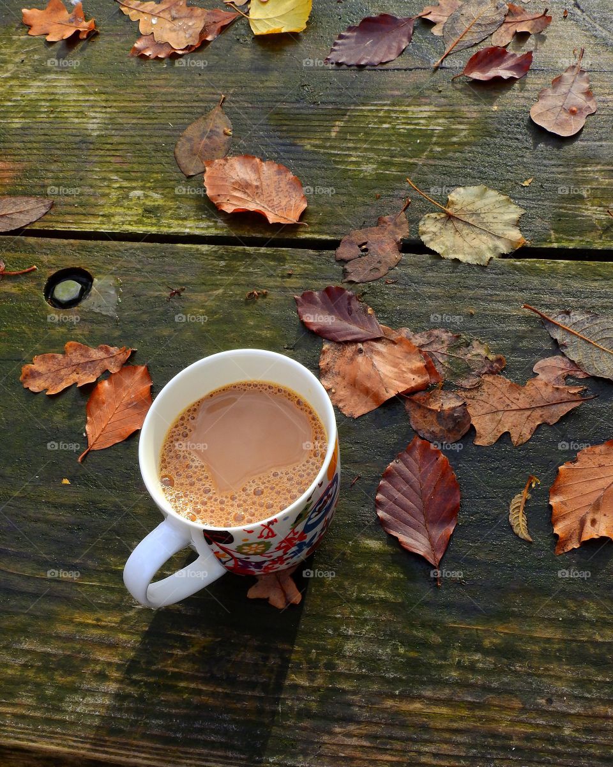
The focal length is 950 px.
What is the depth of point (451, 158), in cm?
53.8
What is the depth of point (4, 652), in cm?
43.4
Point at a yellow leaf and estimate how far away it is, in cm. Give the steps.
Location: (472, 225)
Endpoints: (421, 225), (517, 226)
Size in pixels = √((517 - 421)² + (226 - 225)²) = 96 px
Physical size ≈ 5.2 cm
Distance = focal length × physical size / size in pixels = 950 × 5.2 / 96 = 51.5 cm
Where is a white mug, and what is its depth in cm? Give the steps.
Location: (229, 542)
Endpoints: (174, 602), (278, 356)
Size in pixels = √((278 - 174)² + (602 - 356)²) = 267 px
Physical size ≈ 11.5 cm
Distance = focal length × physical size / size in pixels = 950 × 11.5 / 267 = 40.9 cm
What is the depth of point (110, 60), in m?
0.593
